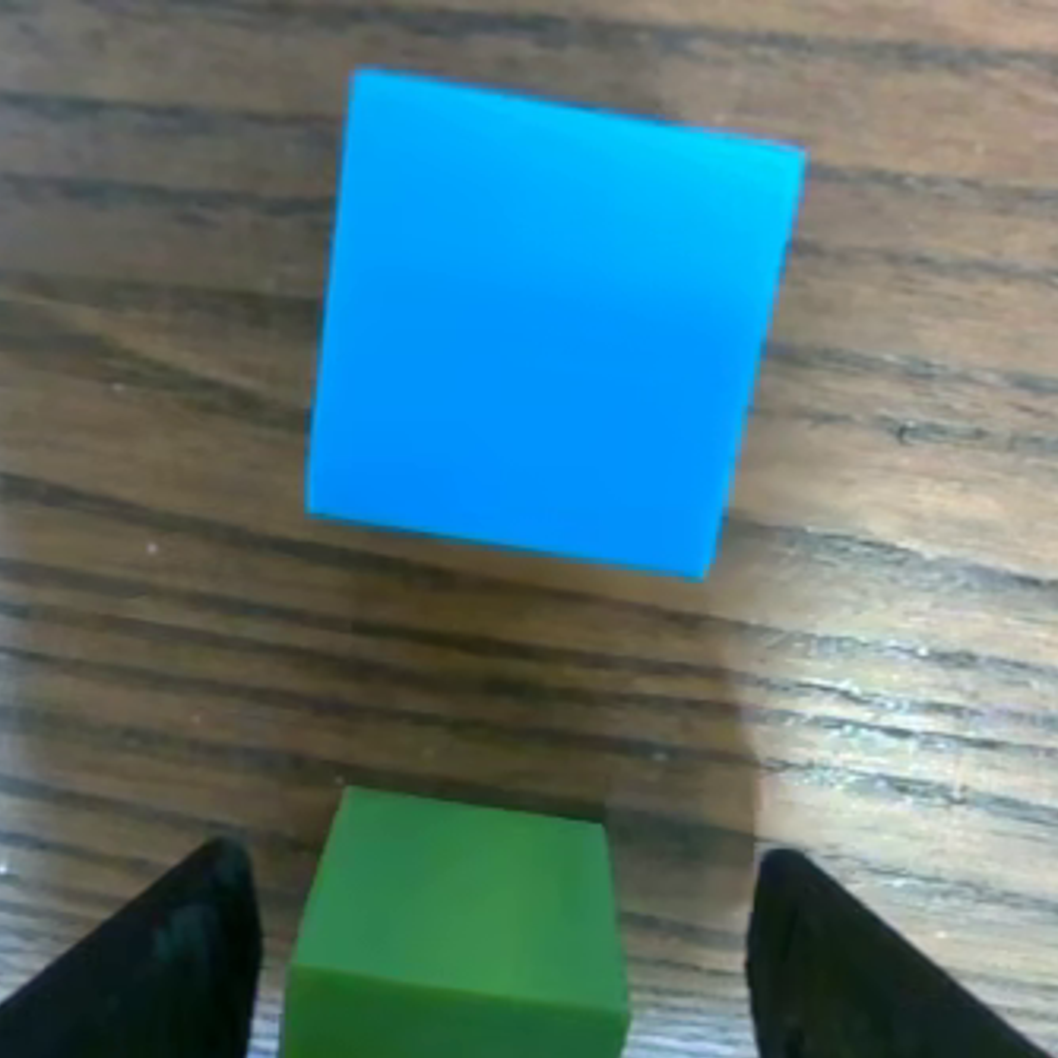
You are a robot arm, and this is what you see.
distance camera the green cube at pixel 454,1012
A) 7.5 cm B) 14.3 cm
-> A)
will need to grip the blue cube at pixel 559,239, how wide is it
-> 2.6 cm.
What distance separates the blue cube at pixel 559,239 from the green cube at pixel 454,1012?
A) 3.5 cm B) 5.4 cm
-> B)
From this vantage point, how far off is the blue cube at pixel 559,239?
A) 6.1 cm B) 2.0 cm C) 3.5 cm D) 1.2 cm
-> A)
